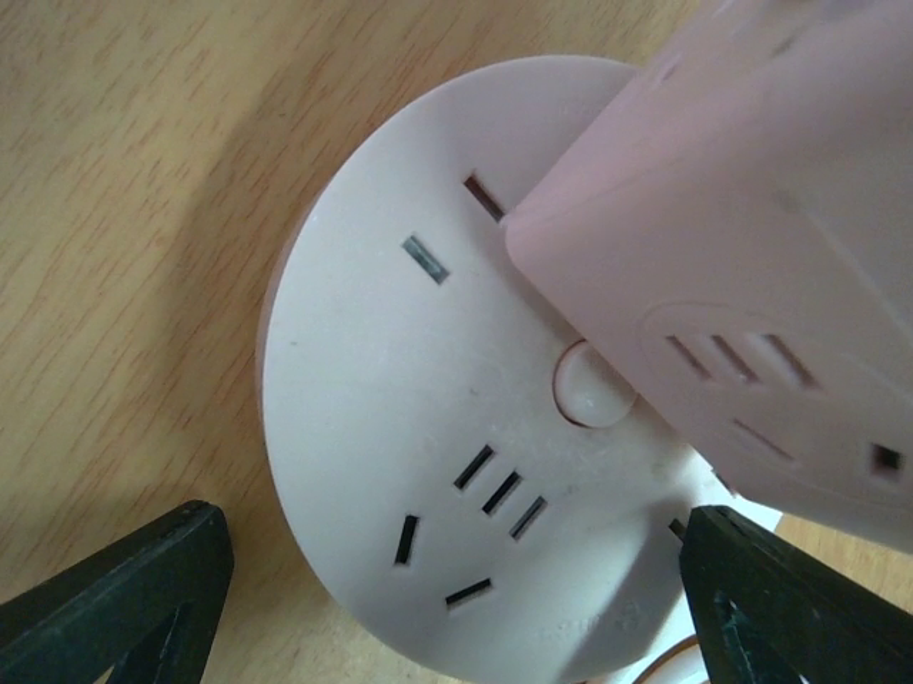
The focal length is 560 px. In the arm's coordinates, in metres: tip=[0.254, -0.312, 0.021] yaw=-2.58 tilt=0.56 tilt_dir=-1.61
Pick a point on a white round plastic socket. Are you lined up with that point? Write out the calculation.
White round plastic socket: pixel (490, 533)
Spot straight below the gripper: (455, 535)
Error right in the picture ≈ 0.001 m
Error up in the picture ≈ 0.004 m
Picture right, in the arm's axes = (cos(yaw), sin(yaw)) = (cos(-2.58), sin(-2.58)) = (-0.846, -0.533)
Picture up, in the arm's axes = (-sin(yaw), cos(yaw)) = (0.533, -0.846)
Move = error right × picture right + error up × picture up = 0.001 × (-0.846, -0.533) + 0.004 × (0.533, -0.846) = (0.001, -0.004) m
New position = tip + move = (0.254, -0.312) + (0.001, -0.004) = (0.255, -0.316) m
Distance to move = √(0.001² + (-0.004)²) = 0.004 m
Lined up (within 0.02 m)? 0.004 < 0.02, so yes
